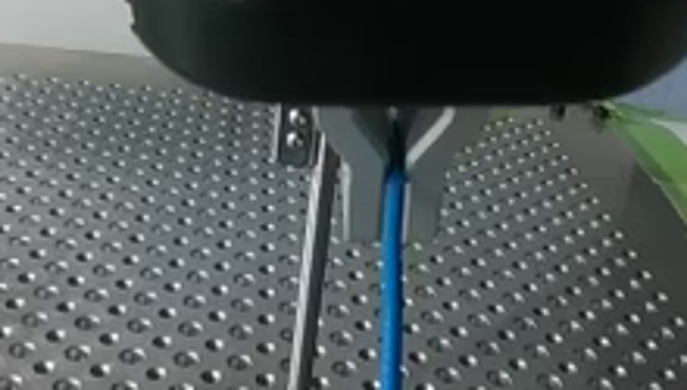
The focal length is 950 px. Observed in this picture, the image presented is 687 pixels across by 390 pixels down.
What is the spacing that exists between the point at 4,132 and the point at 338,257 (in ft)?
0.699

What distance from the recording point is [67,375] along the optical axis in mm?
337

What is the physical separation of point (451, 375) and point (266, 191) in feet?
0.546

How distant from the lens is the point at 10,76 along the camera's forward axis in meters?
0.599

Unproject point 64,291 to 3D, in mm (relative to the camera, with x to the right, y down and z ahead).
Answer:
(-114, 40, 385)

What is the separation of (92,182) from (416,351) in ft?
0.650

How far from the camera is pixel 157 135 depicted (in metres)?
0.543

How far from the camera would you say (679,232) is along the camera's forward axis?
0.506 m

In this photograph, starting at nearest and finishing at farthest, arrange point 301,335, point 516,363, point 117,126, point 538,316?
1. point 301,335
2. point 516,363
3. point 538,316
4. point 117,126

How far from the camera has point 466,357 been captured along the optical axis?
38.0cm

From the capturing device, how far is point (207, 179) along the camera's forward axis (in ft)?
1.641

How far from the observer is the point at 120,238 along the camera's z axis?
1.413 ft

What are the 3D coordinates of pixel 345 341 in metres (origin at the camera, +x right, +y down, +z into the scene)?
(0.001, 0.059, 0.383)

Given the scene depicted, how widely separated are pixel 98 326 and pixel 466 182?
0.241 meters

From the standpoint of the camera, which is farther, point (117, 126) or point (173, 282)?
point (117, 126)

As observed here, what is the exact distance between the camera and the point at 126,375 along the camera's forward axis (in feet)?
1.120

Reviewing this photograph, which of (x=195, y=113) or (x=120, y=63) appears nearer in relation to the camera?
(x=195, y=113)
